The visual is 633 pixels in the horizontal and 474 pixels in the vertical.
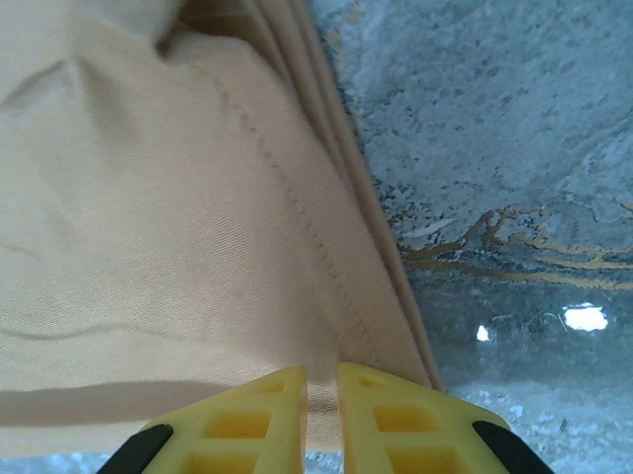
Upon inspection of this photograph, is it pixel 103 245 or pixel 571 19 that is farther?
pixel 103 245

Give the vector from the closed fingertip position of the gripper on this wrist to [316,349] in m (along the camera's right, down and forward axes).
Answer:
(-0.002, -0.007, 0.005)

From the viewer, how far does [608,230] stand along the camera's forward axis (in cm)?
7.3

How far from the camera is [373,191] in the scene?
82 millimetres

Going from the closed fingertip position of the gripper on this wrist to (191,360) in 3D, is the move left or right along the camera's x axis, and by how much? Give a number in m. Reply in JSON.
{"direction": "left", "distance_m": 0.038}

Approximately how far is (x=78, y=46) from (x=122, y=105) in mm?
16

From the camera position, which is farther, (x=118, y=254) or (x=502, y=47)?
(x=118, y=254)

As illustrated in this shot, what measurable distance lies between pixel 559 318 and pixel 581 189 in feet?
0.092

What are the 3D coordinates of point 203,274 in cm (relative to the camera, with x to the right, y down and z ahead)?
(-3.0, 1.0, 10.1)

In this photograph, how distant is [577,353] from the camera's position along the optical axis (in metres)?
0.083

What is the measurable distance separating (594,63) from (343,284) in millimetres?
63

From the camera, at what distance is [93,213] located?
10.4 cm

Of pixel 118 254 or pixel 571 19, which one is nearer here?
pixel 571 19

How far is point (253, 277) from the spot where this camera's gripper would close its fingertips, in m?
0.031

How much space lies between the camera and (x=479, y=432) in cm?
6.0

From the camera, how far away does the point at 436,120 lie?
0.075 meters

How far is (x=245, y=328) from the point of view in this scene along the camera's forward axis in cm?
10.2

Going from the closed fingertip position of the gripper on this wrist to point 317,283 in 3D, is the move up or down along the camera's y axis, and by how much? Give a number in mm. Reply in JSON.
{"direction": "up", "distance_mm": 24}

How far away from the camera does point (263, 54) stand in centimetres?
7.7

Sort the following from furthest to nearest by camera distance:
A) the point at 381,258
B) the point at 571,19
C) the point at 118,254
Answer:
the point at 118,254 > the point at 381,258 > the point at 571,19

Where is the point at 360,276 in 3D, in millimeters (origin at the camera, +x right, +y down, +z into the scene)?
(10, 9, 87)

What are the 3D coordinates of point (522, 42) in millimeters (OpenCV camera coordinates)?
(36, -34, 67)

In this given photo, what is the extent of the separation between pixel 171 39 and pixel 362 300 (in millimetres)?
70

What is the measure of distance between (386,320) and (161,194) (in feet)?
0.206

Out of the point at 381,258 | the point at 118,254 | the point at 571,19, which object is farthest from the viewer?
the point at 118,254

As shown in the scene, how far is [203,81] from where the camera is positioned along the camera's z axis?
0.267 ft
